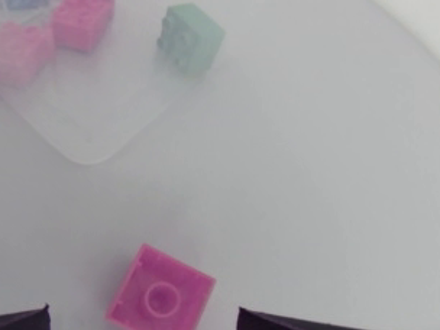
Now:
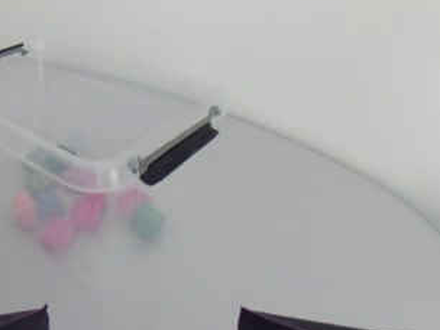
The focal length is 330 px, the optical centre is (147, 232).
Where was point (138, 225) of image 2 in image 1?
[175, 44]
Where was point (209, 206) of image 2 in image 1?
[288, 43]
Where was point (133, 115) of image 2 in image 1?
out of view
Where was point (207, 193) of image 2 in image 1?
[283, 25]
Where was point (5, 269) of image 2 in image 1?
out of view
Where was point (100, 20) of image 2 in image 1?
out of view
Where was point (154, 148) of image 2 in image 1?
out of view
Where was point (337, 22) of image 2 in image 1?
out of view
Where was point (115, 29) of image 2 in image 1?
out of view
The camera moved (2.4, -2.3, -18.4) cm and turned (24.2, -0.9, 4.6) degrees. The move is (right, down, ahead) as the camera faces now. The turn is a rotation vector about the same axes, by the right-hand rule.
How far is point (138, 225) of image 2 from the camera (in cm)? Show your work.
Same point in image 1: (175, 44)
Lens distortion: too large to triangulate
Estimated depth: about 38.3 cm
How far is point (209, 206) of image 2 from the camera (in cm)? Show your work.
Same point in image 1: (288, 43)
Lens distortion: too large to triangulate
Estimated depth: about 44.1 cm
